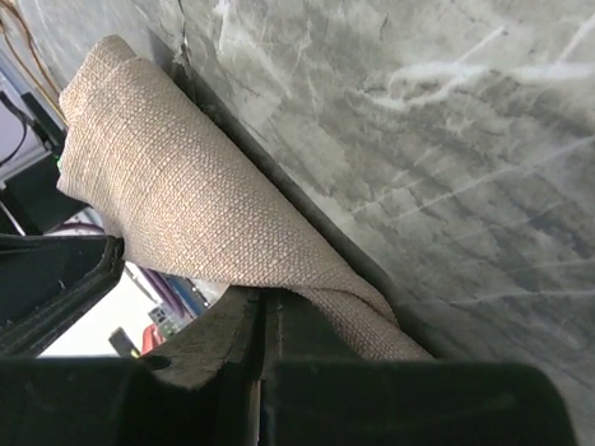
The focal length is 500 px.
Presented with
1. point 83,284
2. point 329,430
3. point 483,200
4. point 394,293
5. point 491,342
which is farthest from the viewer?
point 83,284

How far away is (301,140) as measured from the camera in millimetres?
104

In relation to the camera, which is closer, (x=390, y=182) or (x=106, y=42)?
(x=390, y=182)

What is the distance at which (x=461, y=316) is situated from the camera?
9.6 cm

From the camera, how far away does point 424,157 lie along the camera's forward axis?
0.076m

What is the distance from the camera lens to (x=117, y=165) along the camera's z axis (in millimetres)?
128

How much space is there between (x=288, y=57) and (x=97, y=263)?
8.4cm

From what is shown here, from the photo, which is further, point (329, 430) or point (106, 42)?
point (106, 42)

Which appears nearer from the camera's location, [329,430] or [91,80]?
[329,430]

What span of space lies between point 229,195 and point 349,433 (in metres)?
0.089

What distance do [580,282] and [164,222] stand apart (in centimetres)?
9.0

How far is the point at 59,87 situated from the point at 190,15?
25.8 centimetres

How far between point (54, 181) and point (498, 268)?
46.2 cm

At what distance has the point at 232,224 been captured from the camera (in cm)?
11.4

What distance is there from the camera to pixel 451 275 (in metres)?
0.091

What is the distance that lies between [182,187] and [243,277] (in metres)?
0.026

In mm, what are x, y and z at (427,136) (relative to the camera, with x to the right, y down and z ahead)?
(19, -13, 73)

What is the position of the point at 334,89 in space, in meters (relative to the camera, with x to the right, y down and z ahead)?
(0.006, -0.022, 0.084)

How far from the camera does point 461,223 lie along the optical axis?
0.079m

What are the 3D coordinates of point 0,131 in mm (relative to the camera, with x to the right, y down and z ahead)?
(-446, -137, 733)

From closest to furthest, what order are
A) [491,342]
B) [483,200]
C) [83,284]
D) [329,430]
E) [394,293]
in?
[329,430] < [483,200] < [491,342] < [394,293] < [83,284]

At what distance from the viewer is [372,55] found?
71 mm

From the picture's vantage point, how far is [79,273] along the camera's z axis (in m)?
0.137
